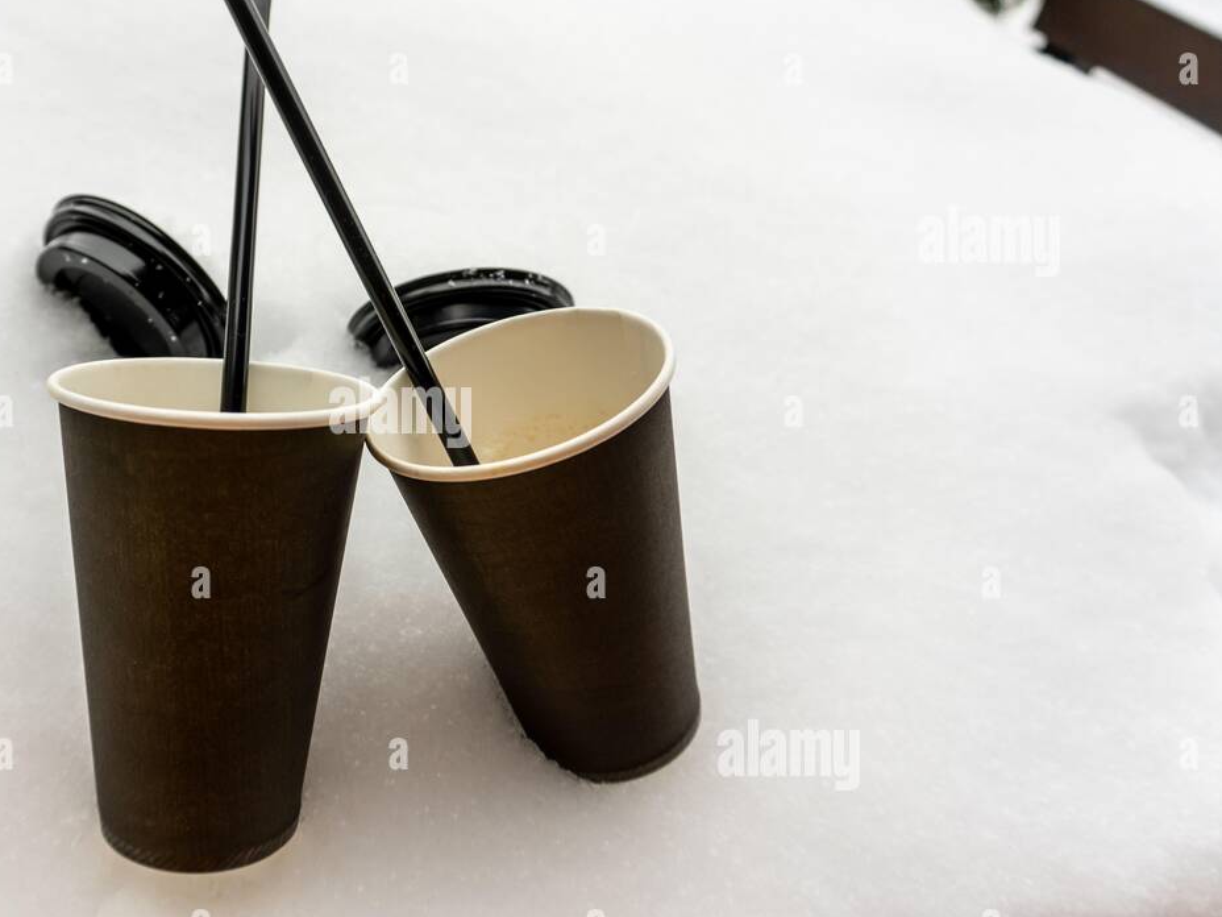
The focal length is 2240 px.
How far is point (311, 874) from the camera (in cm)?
64.4
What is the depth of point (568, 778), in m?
0.668
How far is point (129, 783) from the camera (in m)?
0.620
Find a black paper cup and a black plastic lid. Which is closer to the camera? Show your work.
Black paper cup: at (204, 594), depth ~ 59.1 cm
Black plastic lid: at (458, 306), depth ~ 73.0 cm
Comparison: 59.1 < 73.0
Closer: black paper cup
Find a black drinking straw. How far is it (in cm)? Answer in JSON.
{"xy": [343, 214], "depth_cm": 59.5}
